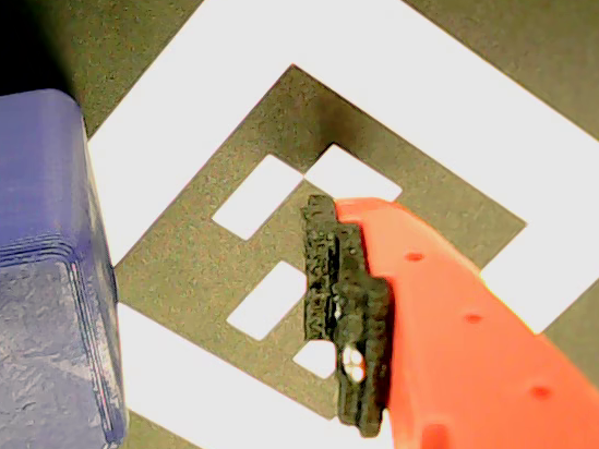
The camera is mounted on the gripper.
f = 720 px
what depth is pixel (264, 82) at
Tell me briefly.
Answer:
The distance from the camera to pixel (264, 82) is 3.5 inches.
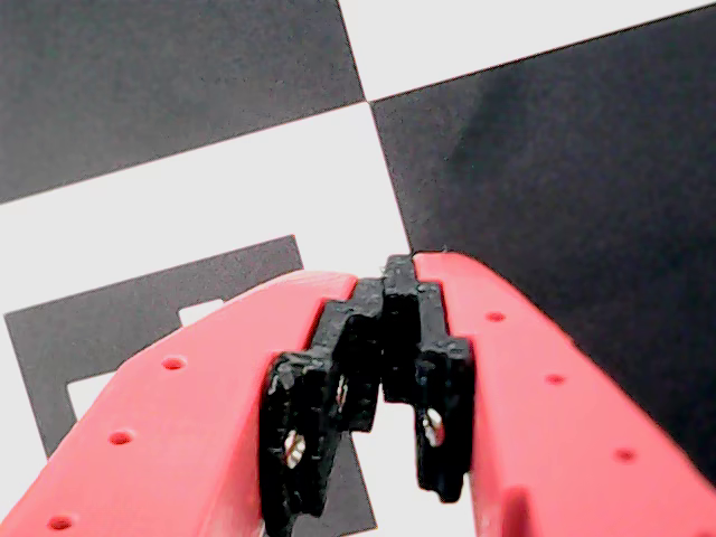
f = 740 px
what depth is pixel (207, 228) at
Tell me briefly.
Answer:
The distance from the camera to pixel (207, 228) is 3.4 inches.
